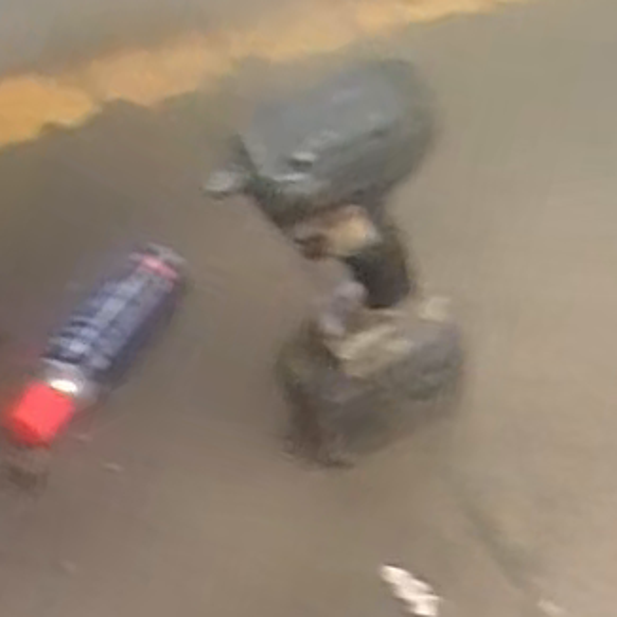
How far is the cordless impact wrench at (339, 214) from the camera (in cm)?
71.1
